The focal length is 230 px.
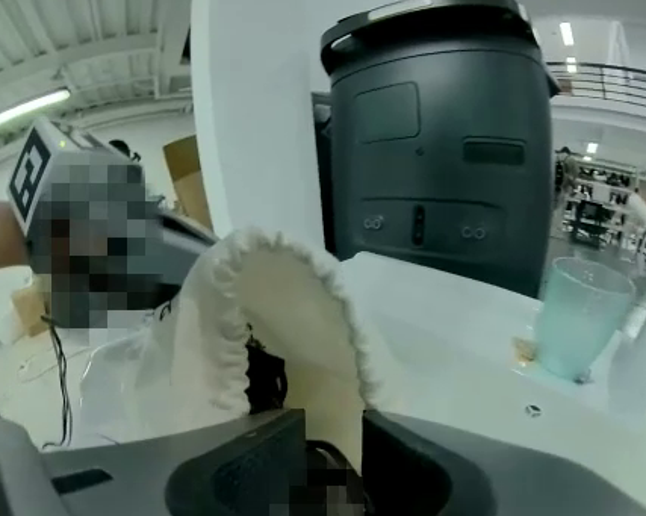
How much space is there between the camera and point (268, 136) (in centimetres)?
48.7

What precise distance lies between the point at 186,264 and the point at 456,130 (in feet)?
1.628

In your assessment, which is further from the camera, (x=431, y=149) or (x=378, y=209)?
(x=378, y=209)

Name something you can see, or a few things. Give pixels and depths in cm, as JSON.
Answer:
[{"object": "tall dark machine", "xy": [437, 141], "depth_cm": 41.4}]

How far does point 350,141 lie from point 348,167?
0.207 feet

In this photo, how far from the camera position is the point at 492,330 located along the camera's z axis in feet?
0.685

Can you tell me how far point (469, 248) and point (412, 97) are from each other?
33.7cm

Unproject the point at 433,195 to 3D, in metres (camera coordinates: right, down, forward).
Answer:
(0.226, -0.135, 0.448)

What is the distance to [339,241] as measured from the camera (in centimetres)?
64.9

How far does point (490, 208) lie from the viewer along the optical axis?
38.6cm

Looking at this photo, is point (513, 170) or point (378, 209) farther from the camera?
point (378, 209)

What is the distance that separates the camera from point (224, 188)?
45.2 cm

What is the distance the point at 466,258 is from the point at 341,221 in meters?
0.335

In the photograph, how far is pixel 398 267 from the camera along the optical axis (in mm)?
370

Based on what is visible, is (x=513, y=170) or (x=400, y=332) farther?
(x=513, y=170)

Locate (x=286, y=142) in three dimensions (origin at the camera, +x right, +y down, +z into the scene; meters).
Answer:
(-0.084, -0.266, 0.515)

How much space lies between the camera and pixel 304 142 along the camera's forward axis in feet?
1.778

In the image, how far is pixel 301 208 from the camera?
571 mm
